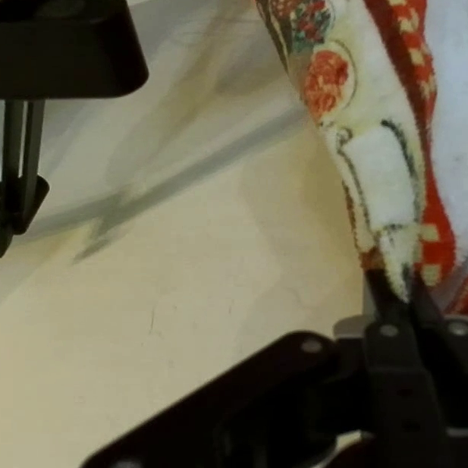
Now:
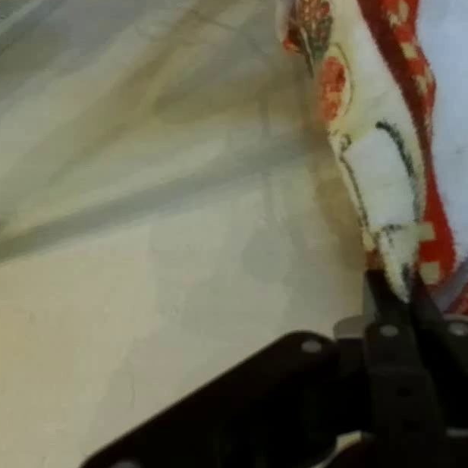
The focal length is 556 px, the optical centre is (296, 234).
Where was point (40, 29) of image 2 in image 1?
hidden
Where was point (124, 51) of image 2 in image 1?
[169, 61]
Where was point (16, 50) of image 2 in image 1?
hidden
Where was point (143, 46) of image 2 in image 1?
[185, 53]
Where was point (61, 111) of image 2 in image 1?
[133, 113]
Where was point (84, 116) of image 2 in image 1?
[157, 111]
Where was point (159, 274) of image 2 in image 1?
[270, 184]
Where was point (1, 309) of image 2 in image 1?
[152, 239]
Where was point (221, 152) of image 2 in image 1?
[286, 101]
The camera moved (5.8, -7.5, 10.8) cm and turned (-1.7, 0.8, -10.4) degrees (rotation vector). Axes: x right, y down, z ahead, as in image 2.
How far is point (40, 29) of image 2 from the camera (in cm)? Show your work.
In image 1: hidden, so can't triangulate
Depth ~ 83.4 cm
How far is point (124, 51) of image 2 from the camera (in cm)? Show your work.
In image 1: (169, 61)
Lens distortion: small
Corrected for the turn = (169, 61) rotated by (1.7, -0.8, 10.4) degrees = (195, 21)
Disparity in x = 195 - 124 = 71 px
Pixels from centre = 195 - 296 = -101 px
Depth = (focal length * move right - pixels from centre * move ahead) / disparity = (556 * 5.8 - (-101) * 10.8) / 71 = (3224.8 - (-1090.8)) / 71 = 4315.6 / 71 = 60.8 cm
